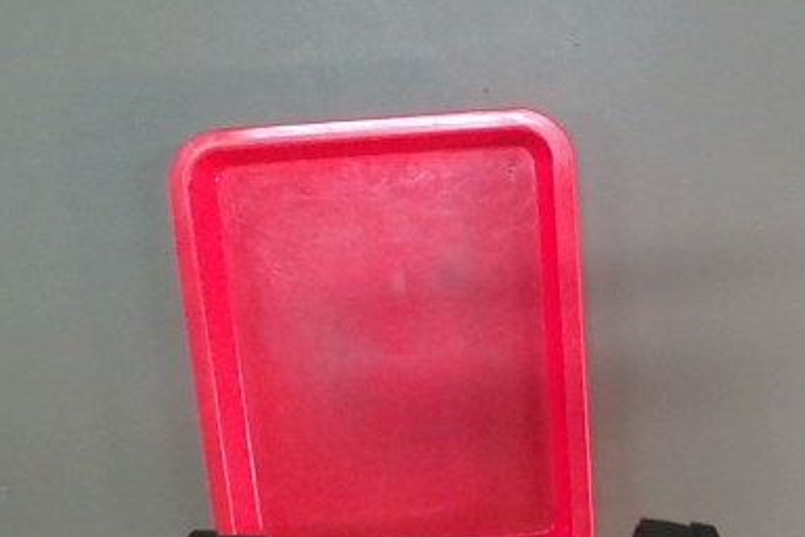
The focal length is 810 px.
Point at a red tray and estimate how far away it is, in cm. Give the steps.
Pixel: (380, 267)
Endpoints: (192, 369), (581, 343)
Span in the image = sqrt((581 - 192)^2 + (369 - 343)^2) = 390 px
Actual span ≈ 26.4 cm
Depth = focal length * actual span / span in the image = 810 * 26.4 / 390 = 54.8 cm
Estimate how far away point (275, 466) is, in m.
0.590
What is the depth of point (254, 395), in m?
0.580
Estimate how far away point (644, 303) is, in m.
0.576
